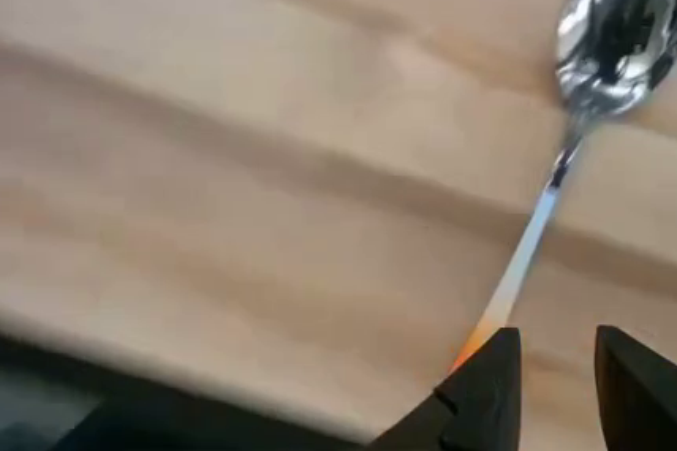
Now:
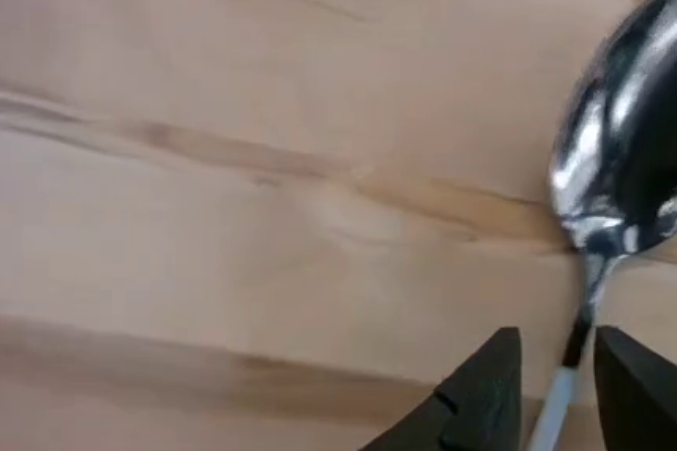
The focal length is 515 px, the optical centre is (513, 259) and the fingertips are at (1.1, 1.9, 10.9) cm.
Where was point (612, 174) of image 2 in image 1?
[597, 43]
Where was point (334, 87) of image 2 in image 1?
out of view
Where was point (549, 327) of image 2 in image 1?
[540, 162]
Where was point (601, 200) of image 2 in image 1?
[587, 60]
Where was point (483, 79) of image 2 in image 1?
out of view
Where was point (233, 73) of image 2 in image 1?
out of view
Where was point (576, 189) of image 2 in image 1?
[570, 52]
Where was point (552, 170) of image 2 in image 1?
[557, 31]
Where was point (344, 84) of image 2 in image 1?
out of view
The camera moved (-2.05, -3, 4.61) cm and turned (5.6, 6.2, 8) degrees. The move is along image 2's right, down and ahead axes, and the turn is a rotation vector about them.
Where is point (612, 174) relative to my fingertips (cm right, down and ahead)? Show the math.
Match in image 1: (597, 43)
Lens distortion: small
Without the rotation = (597, 43) rotated by (-5.6, -6.2, -8) degrees = (513, 96)
Disparity in x = 513 - 612 = -99 px
Pixels from centre = 513 - 513 = 0 px
Depth = (focal length × move right - pixels from centre × move ahead) / disparity = (515 × (-2.05) - 0 × 4.61) / (-99) = (-1055.75 - 0) / (-99) = -1055.75 / (-99) = 10.7 cm
Right of the camera = (x - centre x) × depth / focal length = (612 - 513) × 10.7 / 515 = 2.1 cm
Down from the camera = (y - centre y) × depth / focal length = (174 - 259) × 10.7 / 515 = -1.8 cm
Offset = (right, down, depth) - fingertips = (2.1, -1.8, 10.7) - (1.1, 1.9, 10.9) = (1.0, -3.7, -0.2) cm
Between the fingers? no
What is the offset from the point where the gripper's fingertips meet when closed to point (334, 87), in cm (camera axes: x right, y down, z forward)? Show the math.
Match in image 1: out of view, so can't triangulate
Depth by eye ≈ 10.5 cm
Right of the camera = (x - centre x) × depth / focal length = (334 - 513) × 10.5 / 515 = -3.6 cm
Down from the camera = (y - centre y) × depth / focal length = (87 - 259) × 10.5 / 515 = -3.5 cm
Offset = (right, down, depth) - fingertips = (-3.6, -3.5, 10.5) - (1.1, 1.9, 10.9) = (-4.7, -5.4, -0.4) cm
Between the fingers? no
